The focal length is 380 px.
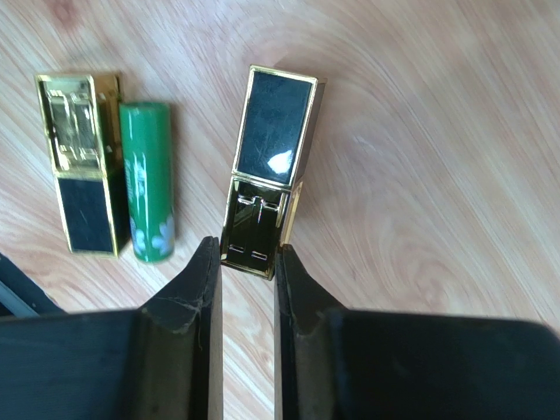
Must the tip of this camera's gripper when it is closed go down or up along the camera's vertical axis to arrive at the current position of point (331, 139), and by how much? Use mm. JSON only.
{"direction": "up", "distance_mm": 45}

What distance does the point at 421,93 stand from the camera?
0.145 m

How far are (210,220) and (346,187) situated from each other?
0.204ft

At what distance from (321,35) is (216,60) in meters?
0.040

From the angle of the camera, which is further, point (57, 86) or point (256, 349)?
point (256, 349)

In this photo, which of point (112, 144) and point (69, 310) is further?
point (69, 310)

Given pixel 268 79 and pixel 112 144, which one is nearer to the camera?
pixel 268 79

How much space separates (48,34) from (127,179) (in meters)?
0.065

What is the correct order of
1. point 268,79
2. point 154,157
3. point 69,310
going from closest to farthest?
point 268,79 → point 154,157 → point 69,310

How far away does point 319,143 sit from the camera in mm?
154

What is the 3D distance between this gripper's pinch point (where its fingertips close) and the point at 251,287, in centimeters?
4.2

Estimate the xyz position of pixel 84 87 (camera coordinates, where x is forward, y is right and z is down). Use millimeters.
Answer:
(129, -70, -44)

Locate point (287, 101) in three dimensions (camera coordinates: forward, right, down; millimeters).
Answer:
(123, 2, -35)

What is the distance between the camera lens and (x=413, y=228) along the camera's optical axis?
0.550ft

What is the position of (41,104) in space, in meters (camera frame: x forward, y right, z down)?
(0.131, -0.087, -0.039)

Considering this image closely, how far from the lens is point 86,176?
0.141 meters

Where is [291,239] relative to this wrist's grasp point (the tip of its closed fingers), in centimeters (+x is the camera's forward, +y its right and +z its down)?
(2.4, 1.7, -0.3)

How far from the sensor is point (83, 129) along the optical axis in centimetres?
13.5

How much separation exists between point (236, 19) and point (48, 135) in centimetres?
8.3

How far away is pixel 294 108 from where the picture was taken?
123 millimetres

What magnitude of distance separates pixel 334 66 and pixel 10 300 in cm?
22.1

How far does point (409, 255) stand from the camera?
0.173 meters

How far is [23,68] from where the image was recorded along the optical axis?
14.6 centimetres

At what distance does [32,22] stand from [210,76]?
0.241ft

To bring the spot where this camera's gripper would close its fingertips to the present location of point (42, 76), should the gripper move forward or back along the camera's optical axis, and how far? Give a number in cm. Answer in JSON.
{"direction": "back", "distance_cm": 2.1}

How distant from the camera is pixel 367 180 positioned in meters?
0.160

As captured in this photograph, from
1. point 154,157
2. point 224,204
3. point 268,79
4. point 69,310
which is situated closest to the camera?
point 268,79
